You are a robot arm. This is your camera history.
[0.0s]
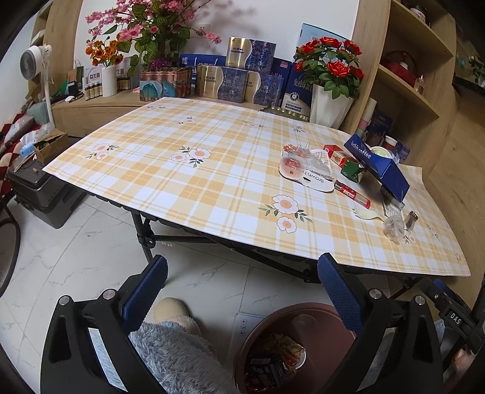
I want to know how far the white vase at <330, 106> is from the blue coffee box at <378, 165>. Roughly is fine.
approx. 45 cm

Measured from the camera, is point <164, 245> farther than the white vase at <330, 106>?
yes

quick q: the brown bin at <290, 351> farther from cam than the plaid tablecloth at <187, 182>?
yes

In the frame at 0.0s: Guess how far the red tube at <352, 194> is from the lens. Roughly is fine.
approx. 31 cm

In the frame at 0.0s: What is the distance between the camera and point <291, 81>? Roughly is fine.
approx. 75 cm

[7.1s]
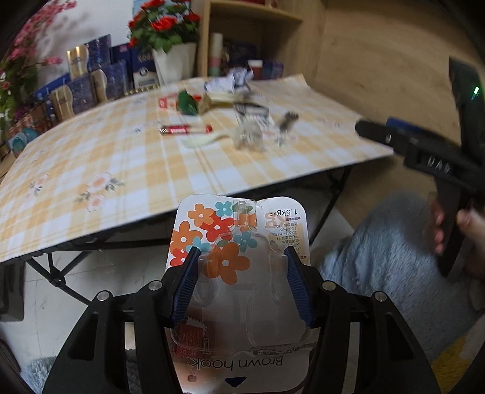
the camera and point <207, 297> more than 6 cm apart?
yes

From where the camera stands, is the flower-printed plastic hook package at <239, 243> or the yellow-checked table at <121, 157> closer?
the flower-printed plastic hook package

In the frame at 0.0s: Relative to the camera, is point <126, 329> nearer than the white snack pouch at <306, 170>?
yes

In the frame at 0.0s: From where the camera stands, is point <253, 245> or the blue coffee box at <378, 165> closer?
point <253, 245>

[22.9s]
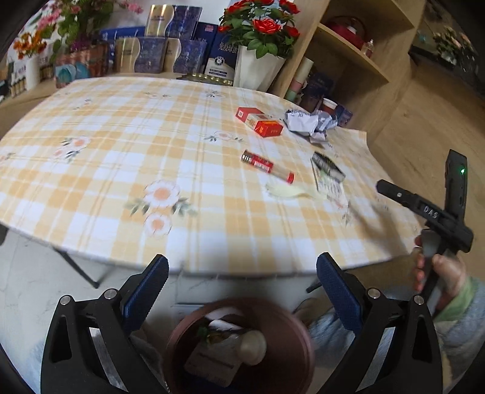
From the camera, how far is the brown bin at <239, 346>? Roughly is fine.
approx. 33 cm

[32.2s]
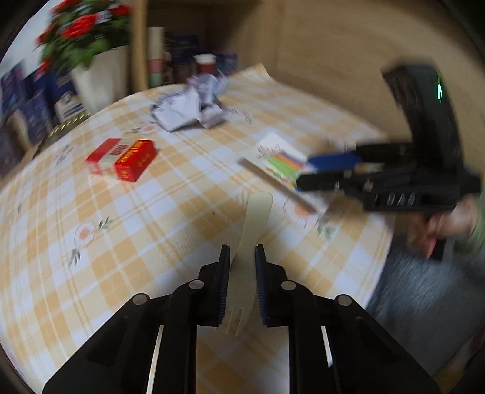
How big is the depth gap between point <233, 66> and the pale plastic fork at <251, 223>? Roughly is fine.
approx. 46 cm

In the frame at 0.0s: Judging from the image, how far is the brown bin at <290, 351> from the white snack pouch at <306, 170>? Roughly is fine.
approx. 42 cm

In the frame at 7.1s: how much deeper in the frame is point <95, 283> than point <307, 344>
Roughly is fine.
approx. 43 cm

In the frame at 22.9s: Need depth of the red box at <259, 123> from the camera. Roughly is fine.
approx. 34 cm

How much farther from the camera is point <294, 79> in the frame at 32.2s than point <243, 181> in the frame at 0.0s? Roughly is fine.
32 cm

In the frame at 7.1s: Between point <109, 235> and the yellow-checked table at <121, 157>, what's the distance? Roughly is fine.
approx. 13 cm

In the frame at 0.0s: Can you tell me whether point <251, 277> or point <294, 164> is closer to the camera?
point <294, 164>

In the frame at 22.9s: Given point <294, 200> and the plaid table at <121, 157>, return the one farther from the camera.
point <294, 200>

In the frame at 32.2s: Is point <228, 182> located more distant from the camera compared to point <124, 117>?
no

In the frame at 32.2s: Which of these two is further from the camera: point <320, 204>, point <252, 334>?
point <320, 204>

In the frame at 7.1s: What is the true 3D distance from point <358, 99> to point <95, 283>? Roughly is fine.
approx. 128 cm

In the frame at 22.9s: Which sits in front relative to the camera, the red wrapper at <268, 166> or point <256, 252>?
point <256, 252>

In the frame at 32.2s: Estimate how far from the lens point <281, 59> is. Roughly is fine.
approx. 59 cm

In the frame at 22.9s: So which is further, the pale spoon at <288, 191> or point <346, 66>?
point <346, 66>

